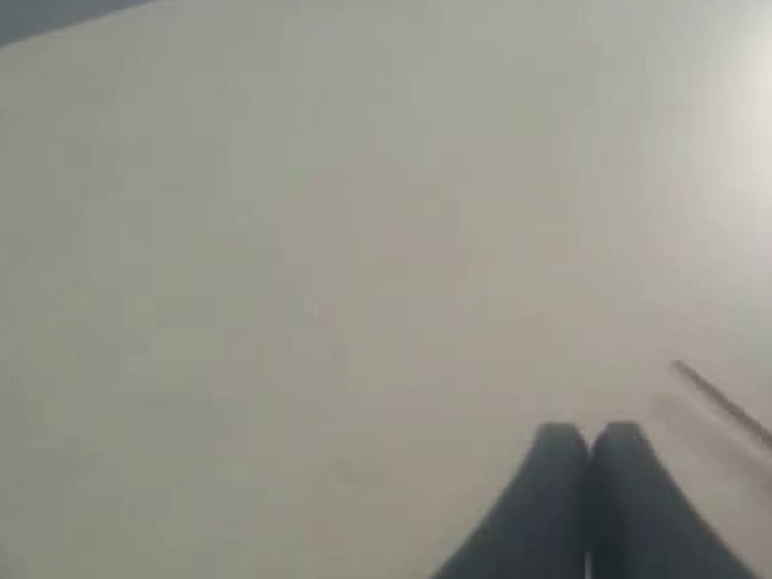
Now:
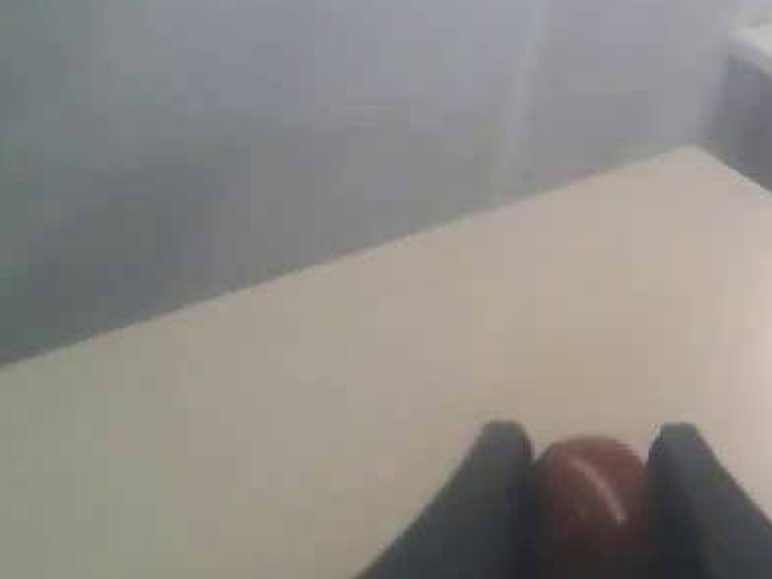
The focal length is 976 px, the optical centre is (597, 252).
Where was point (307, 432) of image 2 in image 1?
[262, 159]
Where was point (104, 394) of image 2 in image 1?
[20, 113]
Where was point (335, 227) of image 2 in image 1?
out of view
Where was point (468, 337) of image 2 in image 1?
[428, 58]
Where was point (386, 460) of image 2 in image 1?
[354, 190]
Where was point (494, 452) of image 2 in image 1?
on the gripper
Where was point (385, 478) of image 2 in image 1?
[354, 209]
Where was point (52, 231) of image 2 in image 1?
out of view
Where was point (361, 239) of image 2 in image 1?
out of view
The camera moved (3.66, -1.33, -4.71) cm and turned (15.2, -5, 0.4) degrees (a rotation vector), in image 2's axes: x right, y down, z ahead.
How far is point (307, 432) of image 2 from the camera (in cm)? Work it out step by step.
In image 1: (262, 159)
Lens distortion: small
Corrected for the turn = (262, 159) rotated by (-15.2, 5, -0.4) degrees = (352, 421)
Shift in x = 352 - 307 = 45 px
Pixels from centre = 352 - 597 = -245 px
Depth = (focal length × move right - pixels from centre × move ahead) / shift = (976 × 3.66 - (-245) × (-4.71)) / 45 = (3572.16 - 1153.95) / 45 = 2418.21 / 45 = 53.7 cm
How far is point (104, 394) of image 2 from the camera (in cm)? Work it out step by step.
In image 1: (20, 113)
Lens distortion: small
Corrected for the turn = (20, 113) rotated by (-15.2, 5, -0.4) degrees = (131, 378)
Shift in x = 131 - 104 = 27 px
Pixels from centre = 131 - 597 = -466 px
Depth = (focal length × move right - pixels from centre × move ahead) / shift = (976 × 3.66 - (-466) × (-4.71)) / 27 = (3572.16 - 2194.86) / 27 = 1377.3 / 27 = 51.0 cm
